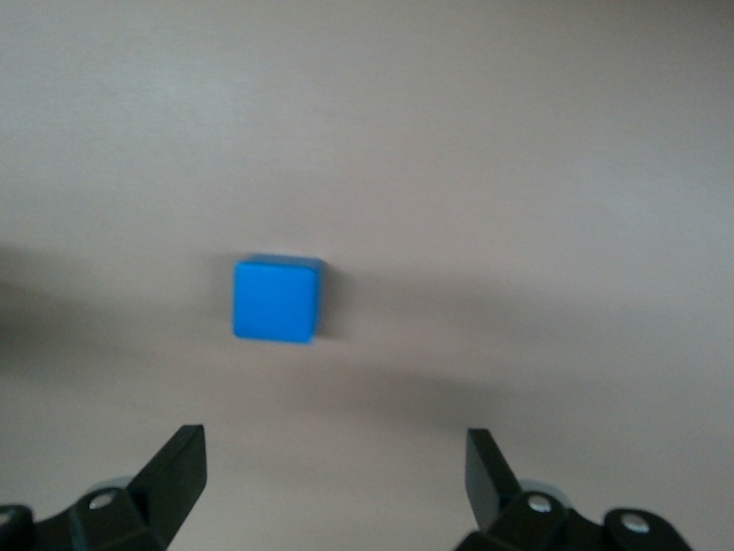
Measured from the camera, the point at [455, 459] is 0.351 m away.
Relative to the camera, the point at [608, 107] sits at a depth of 0.306 m.
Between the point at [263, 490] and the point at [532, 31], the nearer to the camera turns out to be the point at [532, 31].
